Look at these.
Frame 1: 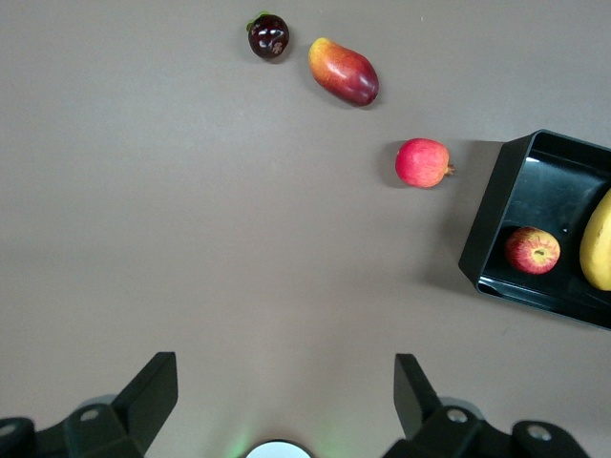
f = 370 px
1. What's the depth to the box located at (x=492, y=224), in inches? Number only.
21.2
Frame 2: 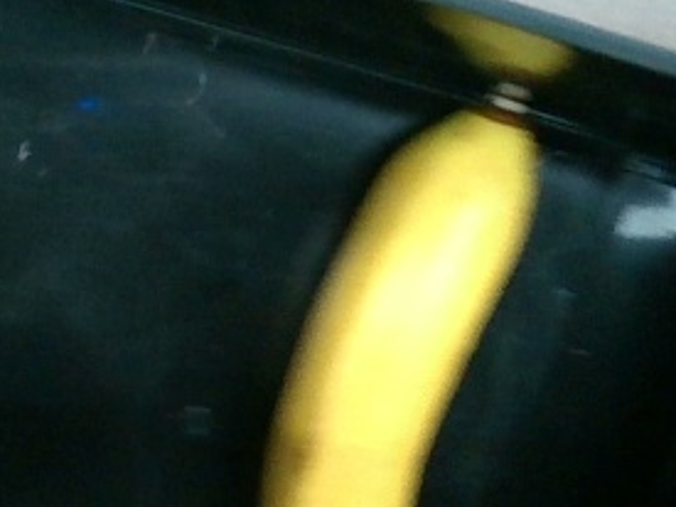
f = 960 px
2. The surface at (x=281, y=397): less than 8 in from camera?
No.
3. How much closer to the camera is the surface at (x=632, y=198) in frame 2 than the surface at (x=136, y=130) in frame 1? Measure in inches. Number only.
12.5
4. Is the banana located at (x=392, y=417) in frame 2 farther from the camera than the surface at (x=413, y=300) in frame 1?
No.
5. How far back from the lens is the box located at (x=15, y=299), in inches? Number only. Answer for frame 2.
10.1
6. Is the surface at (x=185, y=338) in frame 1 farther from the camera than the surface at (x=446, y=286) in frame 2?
Yes.
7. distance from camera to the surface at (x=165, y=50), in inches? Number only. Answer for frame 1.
23.0
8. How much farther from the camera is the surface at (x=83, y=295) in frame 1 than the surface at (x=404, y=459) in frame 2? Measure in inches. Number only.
16.5
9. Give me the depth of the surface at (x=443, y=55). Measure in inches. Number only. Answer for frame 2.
8.8
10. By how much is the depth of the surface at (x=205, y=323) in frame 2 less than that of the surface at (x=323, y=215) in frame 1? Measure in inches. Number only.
14.0
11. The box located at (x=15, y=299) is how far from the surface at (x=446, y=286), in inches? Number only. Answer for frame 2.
4.6
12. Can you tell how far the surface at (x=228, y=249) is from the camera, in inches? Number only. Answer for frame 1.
25.2
